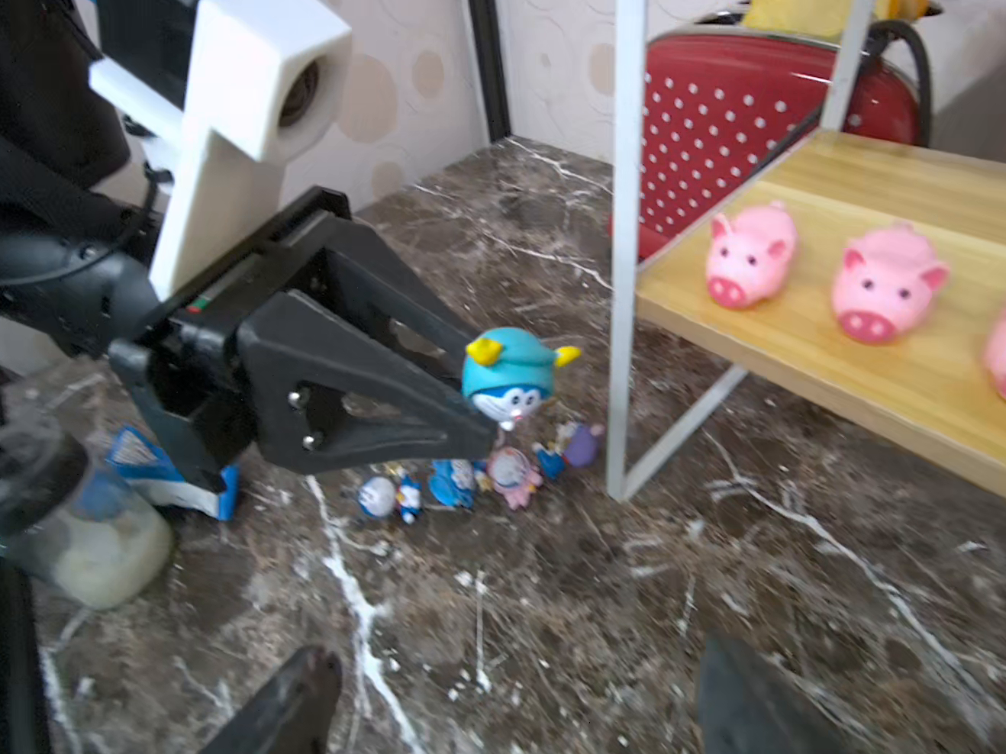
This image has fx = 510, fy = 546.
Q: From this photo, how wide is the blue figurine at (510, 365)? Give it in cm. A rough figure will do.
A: 3cm.
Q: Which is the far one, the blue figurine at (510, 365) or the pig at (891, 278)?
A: The pig.
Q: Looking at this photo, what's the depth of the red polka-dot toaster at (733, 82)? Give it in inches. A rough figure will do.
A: 14in.
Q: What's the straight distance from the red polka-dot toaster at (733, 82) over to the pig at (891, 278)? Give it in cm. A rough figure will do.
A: 25cm.
